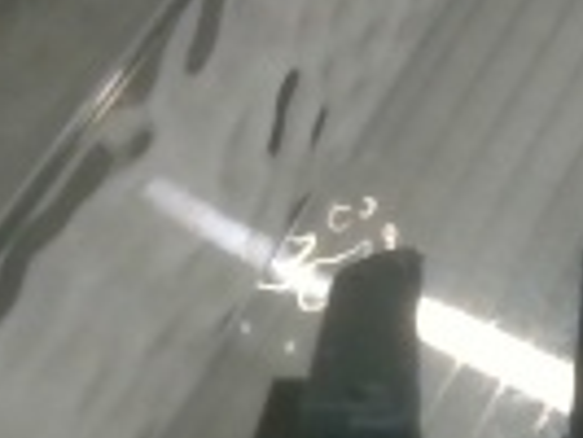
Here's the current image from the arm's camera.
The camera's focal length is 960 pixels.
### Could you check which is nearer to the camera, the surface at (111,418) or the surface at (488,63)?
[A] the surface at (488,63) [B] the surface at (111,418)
[B] the surface at (111,418)

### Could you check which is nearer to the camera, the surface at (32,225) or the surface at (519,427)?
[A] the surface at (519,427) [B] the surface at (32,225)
[B] the surface at (32,225)

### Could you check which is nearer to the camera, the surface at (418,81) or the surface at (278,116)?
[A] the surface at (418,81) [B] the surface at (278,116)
[B] the surface at (278,116)

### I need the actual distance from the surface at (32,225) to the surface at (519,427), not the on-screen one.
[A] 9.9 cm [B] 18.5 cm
[A] 9.9 cm

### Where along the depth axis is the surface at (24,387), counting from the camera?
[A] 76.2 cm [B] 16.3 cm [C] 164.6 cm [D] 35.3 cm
[B] 16.3 cm

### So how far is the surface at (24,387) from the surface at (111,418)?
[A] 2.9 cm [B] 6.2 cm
[A] 2.9 cm

